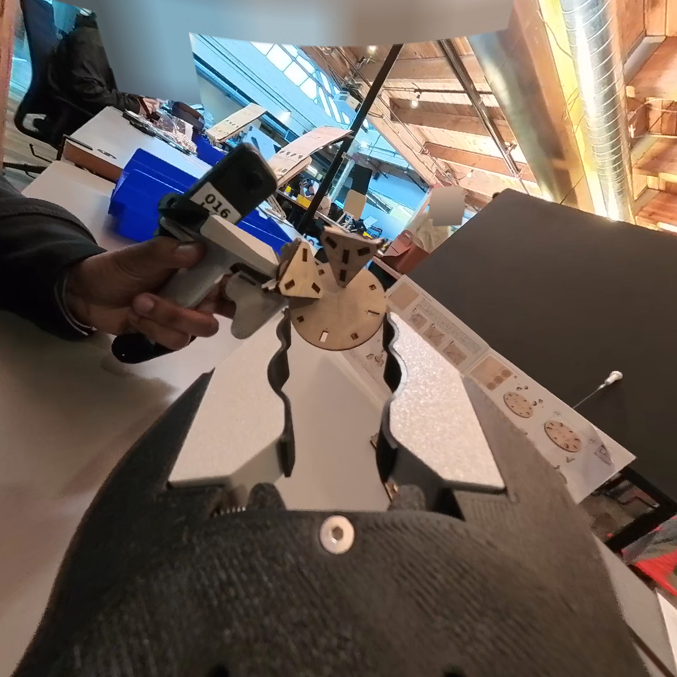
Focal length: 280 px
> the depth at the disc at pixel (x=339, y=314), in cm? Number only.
14.9
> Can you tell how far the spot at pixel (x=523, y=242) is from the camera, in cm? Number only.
47.4
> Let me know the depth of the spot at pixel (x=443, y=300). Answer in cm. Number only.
49.0
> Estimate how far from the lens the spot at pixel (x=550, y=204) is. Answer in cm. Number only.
48.3
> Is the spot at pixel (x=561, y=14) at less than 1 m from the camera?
no
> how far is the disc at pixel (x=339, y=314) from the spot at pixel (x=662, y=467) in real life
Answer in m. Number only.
0.397
